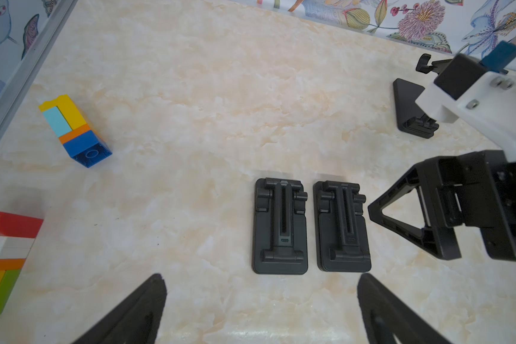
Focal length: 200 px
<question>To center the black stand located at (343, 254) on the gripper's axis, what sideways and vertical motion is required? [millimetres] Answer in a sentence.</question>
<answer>To center the black stand located at (343, 254) on the tool axis, the gripper moves 102 mm right and 111 mm down.</answer>
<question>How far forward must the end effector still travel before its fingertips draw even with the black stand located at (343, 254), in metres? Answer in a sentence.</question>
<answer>The approach depth from the fingertips to the black stand located at (343, 254) is about 0.118 m.</answer>
